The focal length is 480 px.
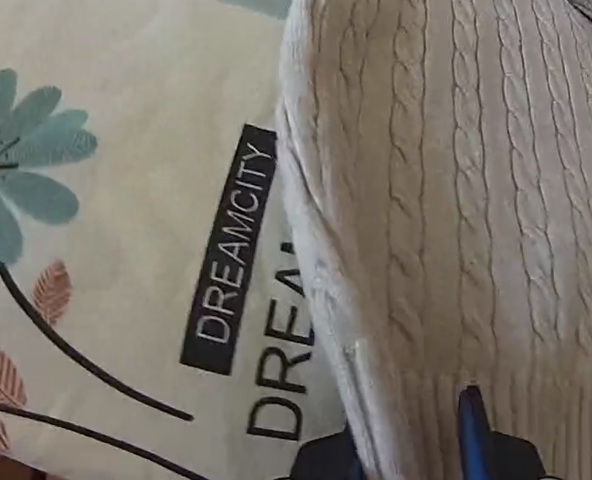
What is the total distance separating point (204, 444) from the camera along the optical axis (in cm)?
11.0

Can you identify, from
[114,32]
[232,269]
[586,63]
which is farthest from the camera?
[586,63]

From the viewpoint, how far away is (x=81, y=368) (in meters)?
0.11

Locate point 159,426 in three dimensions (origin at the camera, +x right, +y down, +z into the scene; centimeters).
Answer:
(-3.6, 4.4, 10.9)

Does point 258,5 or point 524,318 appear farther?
point 258,5

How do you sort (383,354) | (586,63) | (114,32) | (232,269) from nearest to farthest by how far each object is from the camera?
(383,354), (232,269), (114,32), (586,63)

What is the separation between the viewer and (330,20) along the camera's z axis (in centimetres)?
14.2

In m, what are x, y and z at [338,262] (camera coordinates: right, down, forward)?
(0.009, 0.005, 0.106)

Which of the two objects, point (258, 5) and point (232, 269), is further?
point (258, 5)

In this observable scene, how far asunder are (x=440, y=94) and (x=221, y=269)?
0.10 metres

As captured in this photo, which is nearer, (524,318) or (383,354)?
(383,354)

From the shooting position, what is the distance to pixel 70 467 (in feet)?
0.33

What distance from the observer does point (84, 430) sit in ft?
0.34

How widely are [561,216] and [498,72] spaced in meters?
0.06

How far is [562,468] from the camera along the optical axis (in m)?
0.12

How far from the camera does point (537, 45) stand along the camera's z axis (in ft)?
0.60

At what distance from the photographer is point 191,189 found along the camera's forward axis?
0.13 meters

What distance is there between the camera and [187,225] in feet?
0.42

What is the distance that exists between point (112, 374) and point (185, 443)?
25 mm

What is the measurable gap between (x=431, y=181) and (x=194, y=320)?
81 millimetres

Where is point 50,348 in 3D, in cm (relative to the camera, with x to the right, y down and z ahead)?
(-6.5, 2.5, 10.9)

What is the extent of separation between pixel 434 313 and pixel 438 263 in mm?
15

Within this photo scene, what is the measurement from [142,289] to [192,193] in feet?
0.10
